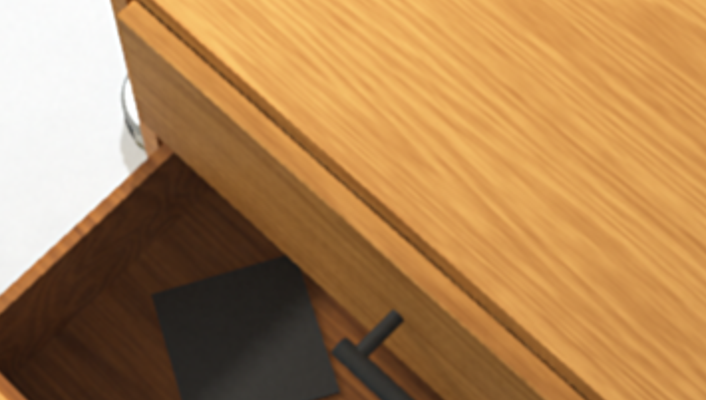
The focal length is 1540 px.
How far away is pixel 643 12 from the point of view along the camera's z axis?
27.53 inches

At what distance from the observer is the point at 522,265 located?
65.4cm

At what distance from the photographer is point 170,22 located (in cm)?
70.1

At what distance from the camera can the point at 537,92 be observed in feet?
2.242

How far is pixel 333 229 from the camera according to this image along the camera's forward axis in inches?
27.64
